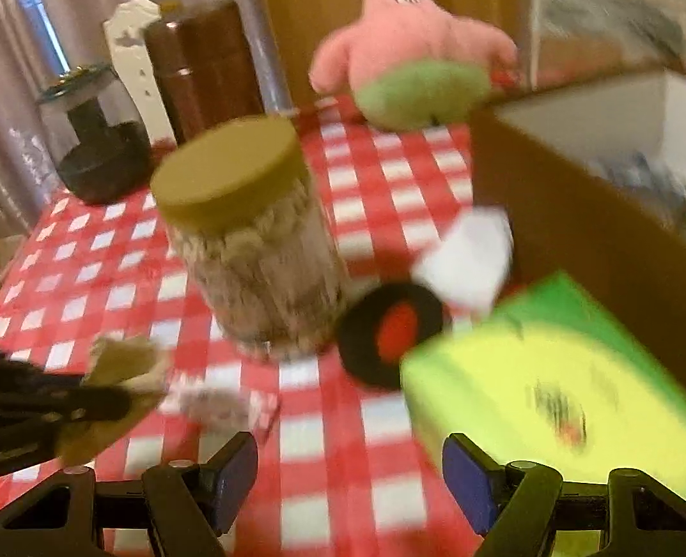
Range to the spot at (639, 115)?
36.6 cm

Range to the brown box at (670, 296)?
19.0 cm

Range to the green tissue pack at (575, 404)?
16.6 cm

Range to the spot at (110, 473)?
27.5 cm

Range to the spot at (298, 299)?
29.4 cm

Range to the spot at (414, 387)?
20.1 cm

